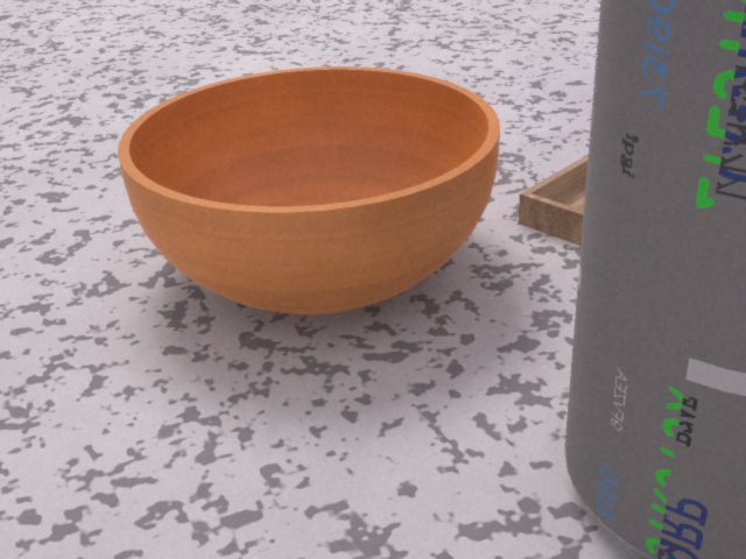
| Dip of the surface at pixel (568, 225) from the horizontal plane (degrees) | 90 |
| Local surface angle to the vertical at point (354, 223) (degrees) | 1 |
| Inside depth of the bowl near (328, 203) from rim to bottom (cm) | 4.1 |
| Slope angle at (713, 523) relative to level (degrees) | 90 |
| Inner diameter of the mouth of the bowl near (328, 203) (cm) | 9.7 |
